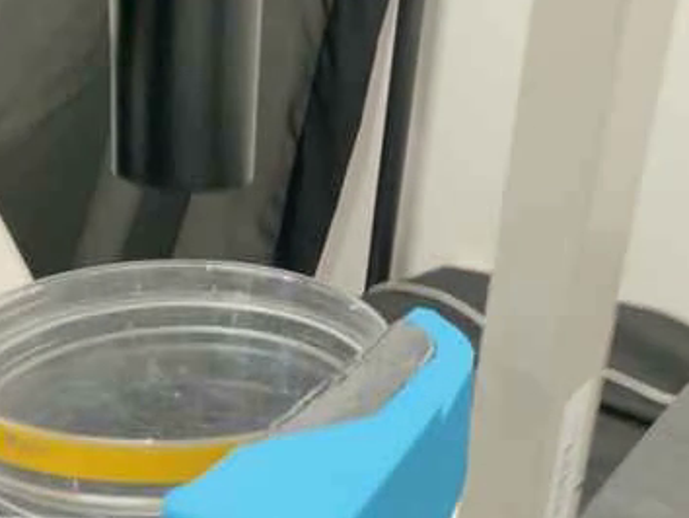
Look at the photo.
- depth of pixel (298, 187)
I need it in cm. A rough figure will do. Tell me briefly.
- 119 cm.
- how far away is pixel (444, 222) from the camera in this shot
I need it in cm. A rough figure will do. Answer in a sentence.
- Pixel (444, 222) sits about 111 cm away.
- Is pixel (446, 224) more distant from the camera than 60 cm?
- yes
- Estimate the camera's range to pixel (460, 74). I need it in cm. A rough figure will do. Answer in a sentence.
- I'd say 104 cm.
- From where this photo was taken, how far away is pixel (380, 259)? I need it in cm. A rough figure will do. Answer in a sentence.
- Its depth is about 115 cm.
